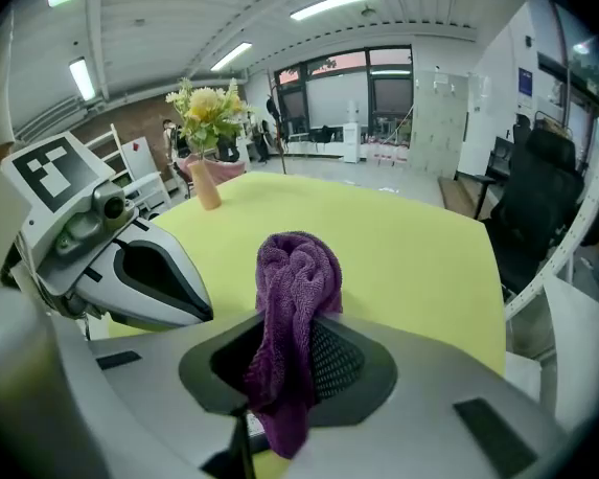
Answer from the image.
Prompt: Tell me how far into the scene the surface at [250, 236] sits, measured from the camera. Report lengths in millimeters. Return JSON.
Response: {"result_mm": 285}

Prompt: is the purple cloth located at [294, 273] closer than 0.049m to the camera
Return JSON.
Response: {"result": false}

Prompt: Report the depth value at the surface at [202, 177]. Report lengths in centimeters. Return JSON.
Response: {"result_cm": 33.7}

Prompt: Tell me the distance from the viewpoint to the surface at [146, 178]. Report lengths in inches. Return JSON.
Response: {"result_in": 63.4}

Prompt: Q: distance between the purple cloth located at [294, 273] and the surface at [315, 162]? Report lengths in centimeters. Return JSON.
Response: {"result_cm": 400.1}

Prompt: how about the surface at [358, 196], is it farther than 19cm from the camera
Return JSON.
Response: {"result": true}

